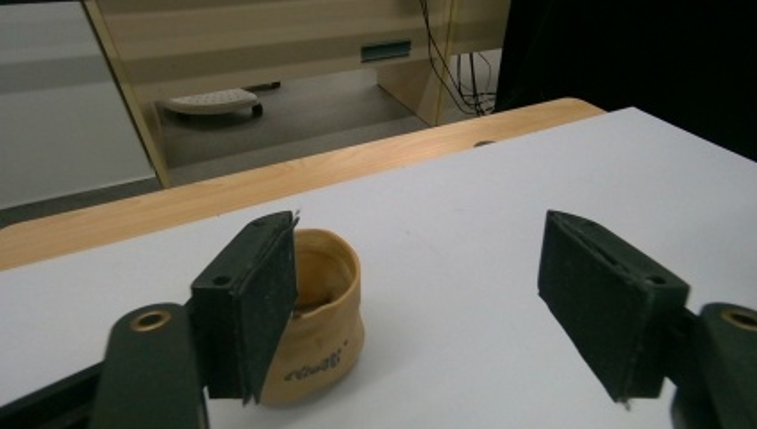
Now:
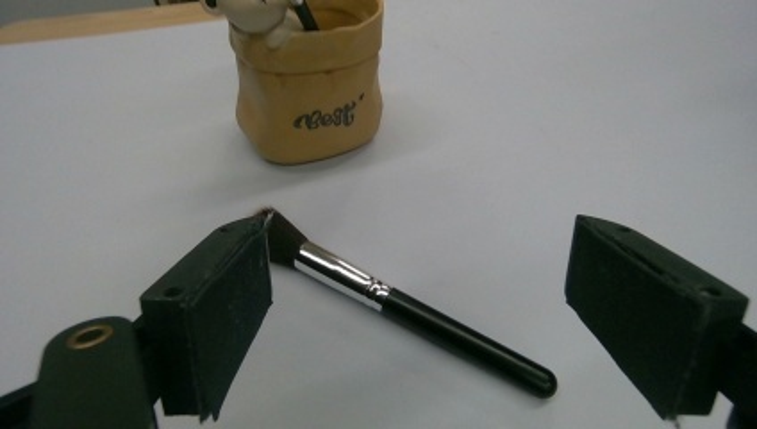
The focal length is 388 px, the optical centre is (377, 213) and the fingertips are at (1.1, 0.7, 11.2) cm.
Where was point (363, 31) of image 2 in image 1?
[344, 302]
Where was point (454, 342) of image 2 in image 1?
out of view
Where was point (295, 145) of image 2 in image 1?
[286, 393]
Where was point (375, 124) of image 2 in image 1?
[360, 348]
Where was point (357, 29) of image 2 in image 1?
[339, 302]
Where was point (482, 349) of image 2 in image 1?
out of view
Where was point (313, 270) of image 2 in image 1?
out of view
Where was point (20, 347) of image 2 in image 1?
out of view
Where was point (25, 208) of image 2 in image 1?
out of view
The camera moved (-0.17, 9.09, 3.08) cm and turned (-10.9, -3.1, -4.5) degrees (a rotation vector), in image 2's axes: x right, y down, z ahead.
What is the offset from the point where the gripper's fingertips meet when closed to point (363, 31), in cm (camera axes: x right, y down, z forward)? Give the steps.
Same point in image 1: (344, 302)
Lens distortion: small
With the camera's turn undone = (344, 302) rotated by (10.9, 3.1, 4.5) degrees = (362, 225)
Disparity in y = 225 − 31 = 194 px
Pixels from centre = 225 − 213 = 12 px
Depth = (focal length × move down − pixels from centre × move ahead) / disparity = (388 × 9.09 − 12 × 3.08) / 194 = (3526.92 − 36.96) / 194 = 3489.96 / 194 = 18.0 cm
Right of the camera = (x − centre x) × depth / focal length = (363 − 377) × 18.0 / 388 = -0.6 cm
Down from the camera = (y − centre y) × depth / focal length = (31 − 213) × 18.0 / 388 = -8.4 cm
Offset = (right, down, depth) − fingertips = (-0.6, -8.4, 18.0) − (1.1, 0.7, 11.2) = (-1.7, -9.1, 6.8) cm
Between the fingers? no
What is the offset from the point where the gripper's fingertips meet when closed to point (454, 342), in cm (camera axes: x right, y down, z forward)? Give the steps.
Same point in image 1: out of view, so can't triangulate
Depth by eye ≈ 15.4 cm
Right of the camera = (x − centre x) × depth / focal length = (454 − 377) × 15.4 / 388 = 3.1 cm
Down from the camera = (y − centre y) × depth / focal length = (342 − 213) × 15.4 / 388 = 5.1 cm
Offset = (right, down, depth) − fingertips = (3.1, 5.1, 15.4) − (1.1, 0.7, 11.2) = (2.0, 4.4, 4.2) cm
Between the fingers? no
